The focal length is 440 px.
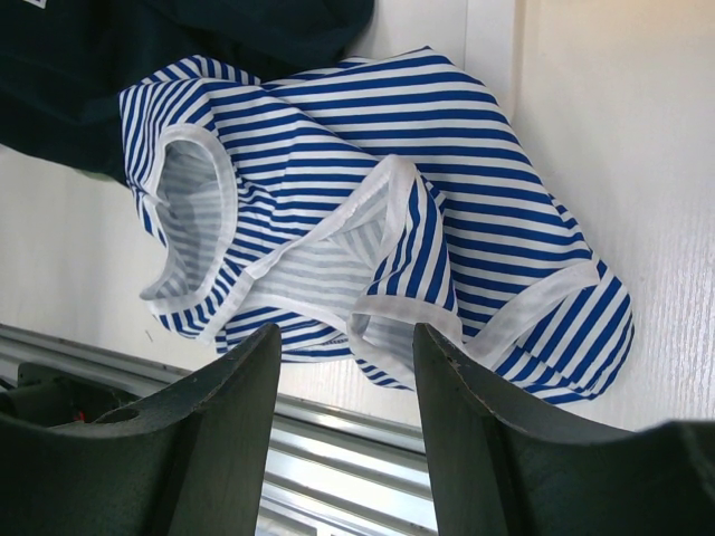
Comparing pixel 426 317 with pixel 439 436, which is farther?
pixel 426 317

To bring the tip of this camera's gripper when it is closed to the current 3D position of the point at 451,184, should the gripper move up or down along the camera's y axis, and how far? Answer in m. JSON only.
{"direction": "up", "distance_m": 0.067}

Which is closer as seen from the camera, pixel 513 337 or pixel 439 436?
pixel 439 436

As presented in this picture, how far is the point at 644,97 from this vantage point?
0.241 metres

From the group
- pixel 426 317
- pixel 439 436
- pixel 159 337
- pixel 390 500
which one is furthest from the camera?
pixel 159 337

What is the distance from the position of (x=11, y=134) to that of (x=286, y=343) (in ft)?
0.953

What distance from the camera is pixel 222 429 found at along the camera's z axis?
0.269 feet

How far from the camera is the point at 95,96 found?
14.76 inches

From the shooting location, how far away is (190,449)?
0.214 ft

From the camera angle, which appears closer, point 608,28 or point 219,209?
point 608,28

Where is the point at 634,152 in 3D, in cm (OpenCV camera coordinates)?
(15.5, -6.7, 24.3)

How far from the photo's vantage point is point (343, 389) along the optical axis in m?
0.333

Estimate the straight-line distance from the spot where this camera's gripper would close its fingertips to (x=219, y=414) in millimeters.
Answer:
73

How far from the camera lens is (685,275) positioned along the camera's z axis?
9.19 inches

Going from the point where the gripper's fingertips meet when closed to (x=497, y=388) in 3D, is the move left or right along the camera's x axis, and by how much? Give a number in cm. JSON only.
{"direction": "right", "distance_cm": 3.3}

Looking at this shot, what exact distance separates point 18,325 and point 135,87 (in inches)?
16.90

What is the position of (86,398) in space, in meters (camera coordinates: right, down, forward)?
(-0.293, 0.137, 0.469)

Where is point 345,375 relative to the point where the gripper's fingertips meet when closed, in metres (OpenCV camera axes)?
(-0.005, 0.059, 0.183)

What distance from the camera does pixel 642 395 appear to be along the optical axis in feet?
0.799

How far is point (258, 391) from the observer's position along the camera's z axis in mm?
112

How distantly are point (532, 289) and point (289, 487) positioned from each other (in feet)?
0.851

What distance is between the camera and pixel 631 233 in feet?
0.802

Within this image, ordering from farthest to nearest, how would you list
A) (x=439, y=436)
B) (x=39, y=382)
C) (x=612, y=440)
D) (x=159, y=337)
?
(x=39, y=382), (x=159, y=337), (x=439, y=436), (x=612, y=440)

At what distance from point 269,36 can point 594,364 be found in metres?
0.300

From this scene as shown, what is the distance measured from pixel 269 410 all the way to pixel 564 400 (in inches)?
8.04

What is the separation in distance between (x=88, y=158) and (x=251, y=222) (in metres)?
0.193

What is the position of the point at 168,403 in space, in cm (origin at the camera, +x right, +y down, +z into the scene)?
(-3.5, 2.4, 8.0)
